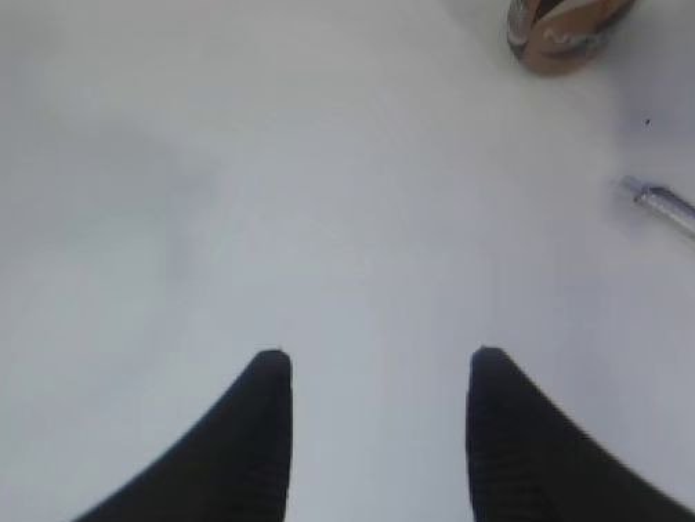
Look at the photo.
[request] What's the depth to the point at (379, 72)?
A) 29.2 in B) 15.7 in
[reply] B
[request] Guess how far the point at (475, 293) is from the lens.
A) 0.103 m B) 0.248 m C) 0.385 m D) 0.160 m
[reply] C
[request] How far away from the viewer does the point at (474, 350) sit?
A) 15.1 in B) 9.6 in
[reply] A
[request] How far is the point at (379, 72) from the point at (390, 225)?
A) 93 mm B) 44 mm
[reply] A
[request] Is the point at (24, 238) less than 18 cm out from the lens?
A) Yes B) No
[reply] B
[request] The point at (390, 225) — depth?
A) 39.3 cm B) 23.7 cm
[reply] A
